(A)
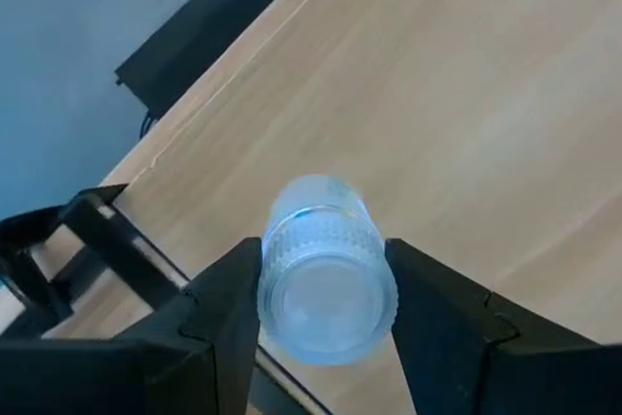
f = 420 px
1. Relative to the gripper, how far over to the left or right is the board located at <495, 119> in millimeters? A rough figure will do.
right by 65mm
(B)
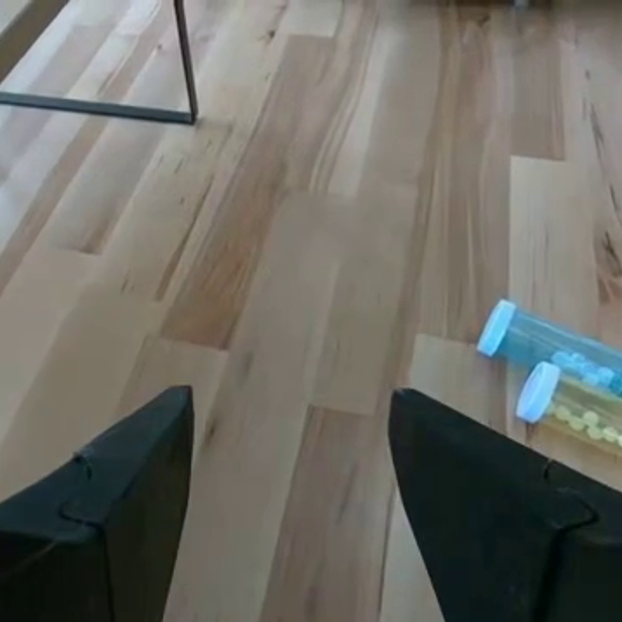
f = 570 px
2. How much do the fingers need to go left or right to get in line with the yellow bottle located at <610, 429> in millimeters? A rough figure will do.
right by 144mm
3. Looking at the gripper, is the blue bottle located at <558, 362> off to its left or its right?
right
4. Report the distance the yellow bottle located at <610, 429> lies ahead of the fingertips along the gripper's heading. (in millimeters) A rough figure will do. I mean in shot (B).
112mm
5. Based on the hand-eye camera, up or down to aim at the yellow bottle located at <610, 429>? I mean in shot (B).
down
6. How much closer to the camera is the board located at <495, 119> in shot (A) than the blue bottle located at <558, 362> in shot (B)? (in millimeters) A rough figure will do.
92mm
